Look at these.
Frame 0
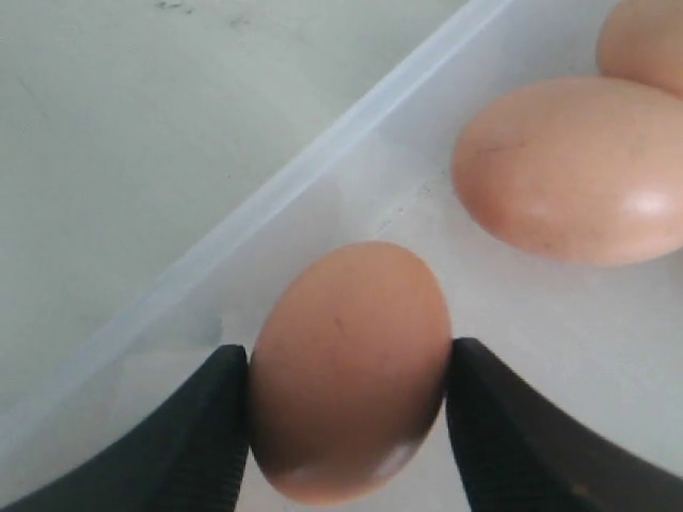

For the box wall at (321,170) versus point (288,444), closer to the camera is point (288,444).
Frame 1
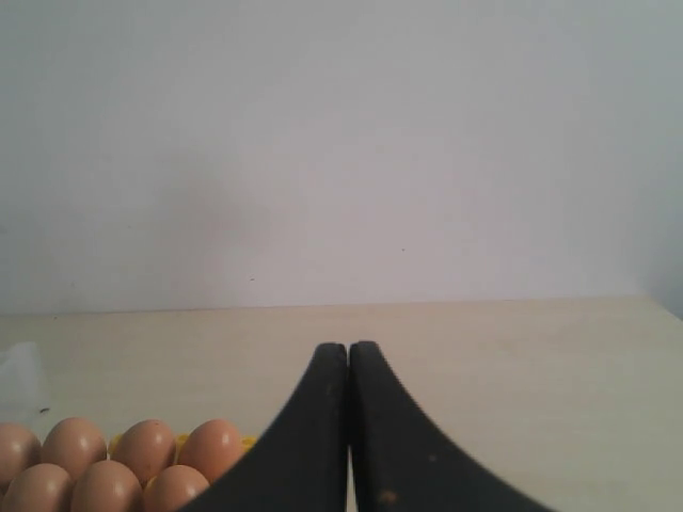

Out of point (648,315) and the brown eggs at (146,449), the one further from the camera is point (648,315).
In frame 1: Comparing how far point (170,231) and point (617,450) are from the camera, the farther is point (170,231).
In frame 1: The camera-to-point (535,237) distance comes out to 687 millimetres.
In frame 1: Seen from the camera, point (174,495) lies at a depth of 320 millimetres.
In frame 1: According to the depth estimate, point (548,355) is 591 millimetres from the camera.
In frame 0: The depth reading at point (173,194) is 165 millimetres.
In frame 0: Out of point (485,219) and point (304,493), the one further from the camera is point (485,219).
